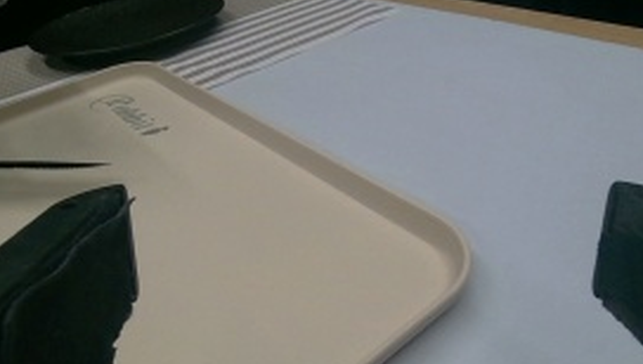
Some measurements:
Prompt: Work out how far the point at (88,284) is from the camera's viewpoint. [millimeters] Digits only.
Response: 74

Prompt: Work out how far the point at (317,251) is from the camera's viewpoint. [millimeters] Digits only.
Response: 242

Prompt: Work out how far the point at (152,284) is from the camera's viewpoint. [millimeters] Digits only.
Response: 235

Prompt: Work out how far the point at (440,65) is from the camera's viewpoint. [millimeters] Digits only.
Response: 413

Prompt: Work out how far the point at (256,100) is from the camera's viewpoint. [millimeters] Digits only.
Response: 390

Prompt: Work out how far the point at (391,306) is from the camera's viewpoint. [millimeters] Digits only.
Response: 211

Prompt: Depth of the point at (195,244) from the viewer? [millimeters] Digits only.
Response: 256

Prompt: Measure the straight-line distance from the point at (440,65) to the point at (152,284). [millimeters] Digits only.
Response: 286

